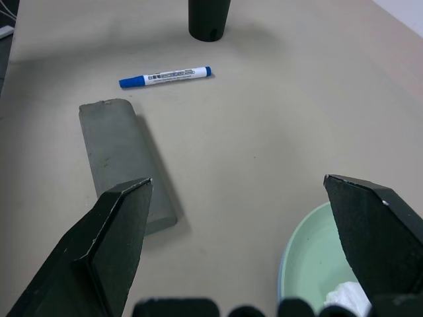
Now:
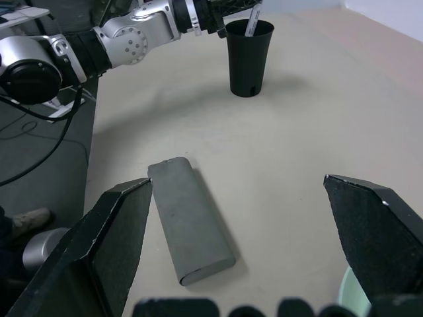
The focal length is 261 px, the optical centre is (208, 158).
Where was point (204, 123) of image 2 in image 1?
[155, 65]
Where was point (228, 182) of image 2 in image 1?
[176, 133]
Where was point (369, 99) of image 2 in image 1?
[333, 61]
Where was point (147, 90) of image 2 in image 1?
[89, 19]
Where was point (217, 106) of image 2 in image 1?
[172, 48]
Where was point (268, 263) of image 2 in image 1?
[213, 223]
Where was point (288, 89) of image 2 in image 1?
[253, 39]
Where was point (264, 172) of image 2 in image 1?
[218, 125]
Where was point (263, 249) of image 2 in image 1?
[209, 208]
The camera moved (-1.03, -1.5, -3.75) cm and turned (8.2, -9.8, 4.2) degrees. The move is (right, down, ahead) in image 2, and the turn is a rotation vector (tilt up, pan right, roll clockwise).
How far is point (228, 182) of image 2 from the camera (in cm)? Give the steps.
Match in image 1: (176, 133)
Lens distortion: small
With the camera's turn undone = (176, 133) rotated by (-8.2, 9.8, -4.2) degrees = (221, 171)
Shift in y = 171 − 182 = -11 px
Pixels from centre = 171 − 158 = 13 px
Depth = (focal length × move down − pixels from centre × move ahead) ÷ shift = (261 × (-1.5) − 13 × (-3.75)) ÷ (-11) = (-391.5 − (-48.75)) ÷ (-11) = -342.75 ÷ (-11) = 31.2 cm
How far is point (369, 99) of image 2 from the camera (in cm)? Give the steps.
Match in image 1: (333, 61)
Lens distortion: small
With the camera's turn undone = (333, 61) rotated by (-8.2, 9.8, -4.2) degrees = (379, 83)
Shift in y = 83 − 99 = -16 px
Pixels from centre = 83 − 158 = -75 px
Depth = (focal length × move down − pixels from centre × move ahead) ÷ shift = (261 × (-1.5) − (-75) × (-3.75)) ÷ (-16) = (-391.5 − 281.25) ÷ (-16) = -672.75 ÷ (-16) = 42.0 cm
